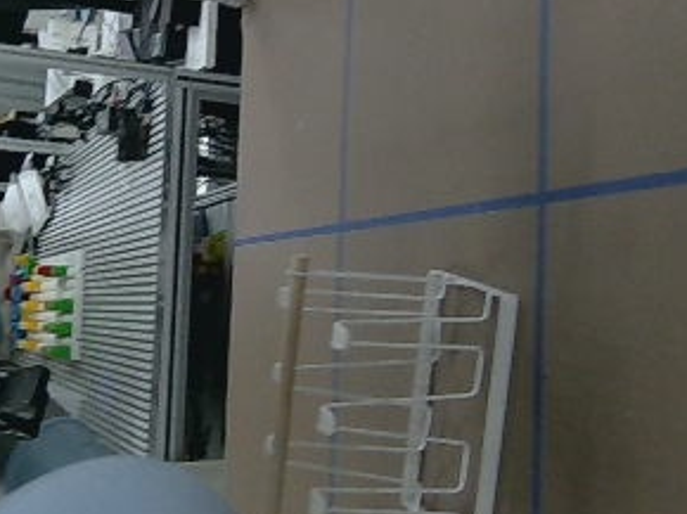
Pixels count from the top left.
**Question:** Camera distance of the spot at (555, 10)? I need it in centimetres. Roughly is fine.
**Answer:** About 90 centimetres.

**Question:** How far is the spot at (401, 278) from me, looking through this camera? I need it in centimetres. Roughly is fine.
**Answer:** About 110 centimetres.

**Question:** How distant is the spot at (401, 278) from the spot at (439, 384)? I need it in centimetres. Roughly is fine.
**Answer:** About 12 centimetres.

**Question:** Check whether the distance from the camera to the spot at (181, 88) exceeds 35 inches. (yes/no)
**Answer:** Yes.

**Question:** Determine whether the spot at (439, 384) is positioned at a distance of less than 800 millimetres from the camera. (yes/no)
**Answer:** No.

